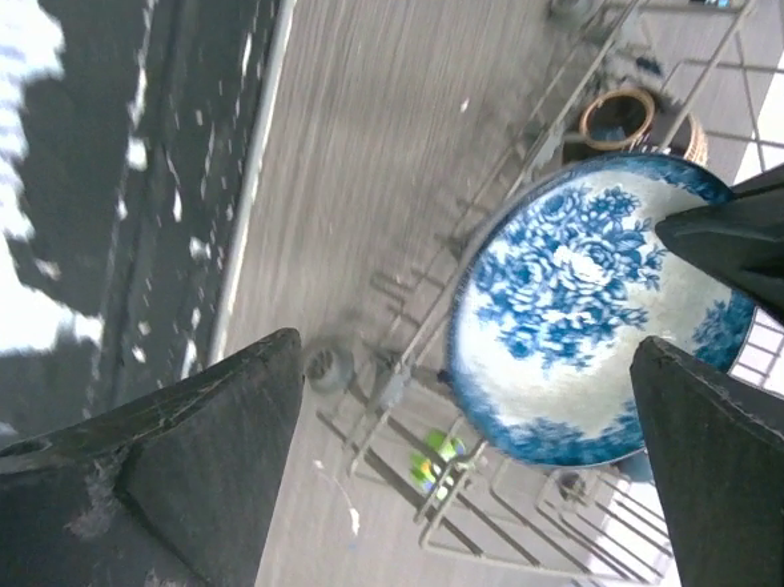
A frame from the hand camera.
To line the gripper up with the blue-white bowl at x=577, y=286, it needs to move 1.8 inches right.
For the fingertips to be even with the blue-white bowl, the arm must advance 2.7 inches.
